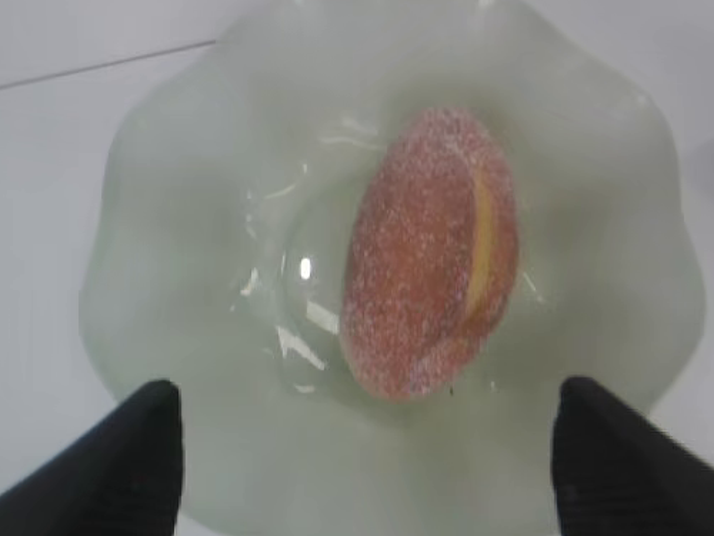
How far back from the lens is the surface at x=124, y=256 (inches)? ~10 in
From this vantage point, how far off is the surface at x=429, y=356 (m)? ~0.25 m
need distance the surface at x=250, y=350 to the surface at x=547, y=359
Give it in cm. ~12 cm
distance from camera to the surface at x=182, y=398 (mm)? ~273 mm
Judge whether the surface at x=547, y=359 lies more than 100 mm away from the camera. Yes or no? yes
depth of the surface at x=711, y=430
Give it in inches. ~12 in
